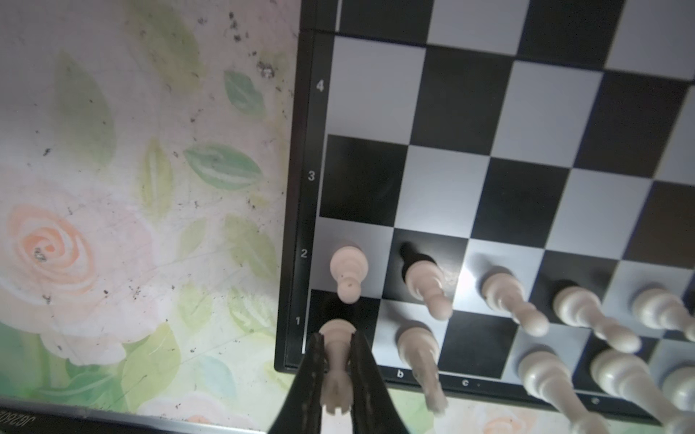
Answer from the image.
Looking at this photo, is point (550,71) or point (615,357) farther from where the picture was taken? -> point (615,357)
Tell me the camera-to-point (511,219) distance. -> 0.099 m
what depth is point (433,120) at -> 0.092 m
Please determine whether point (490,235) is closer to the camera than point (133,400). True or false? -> true
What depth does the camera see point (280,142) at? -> 0.112 m
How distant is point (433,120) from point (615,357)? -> 0.127 m
